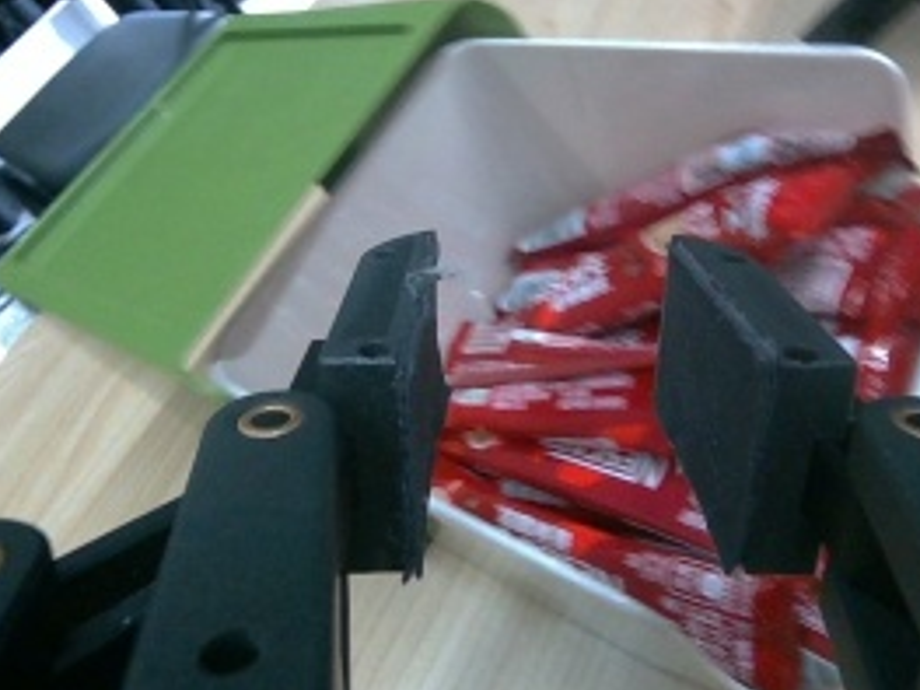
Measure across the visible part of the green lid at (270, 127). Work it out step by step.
True span ≈ 13.8 cm
Opposite edges: (78, 324), (391, 4)
Span in the image = √((391 - 78)² + (324 - 4)²) = 448 px
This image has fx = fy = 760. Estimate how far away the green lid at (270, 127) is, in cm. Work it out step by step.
Depth = focal length × true span / span in the image = 760 × 13.8 / 448 = 23.4 cm
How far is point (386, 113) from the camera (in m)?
0.23
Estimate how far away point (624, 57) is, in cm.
20.8
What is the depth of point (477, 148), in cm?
26.1
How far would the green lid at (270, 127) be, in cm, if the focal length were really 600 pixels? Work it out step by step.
Depth = focal length × true span / span in the image = 600 × 13.8 / 448 = 18.5 cm
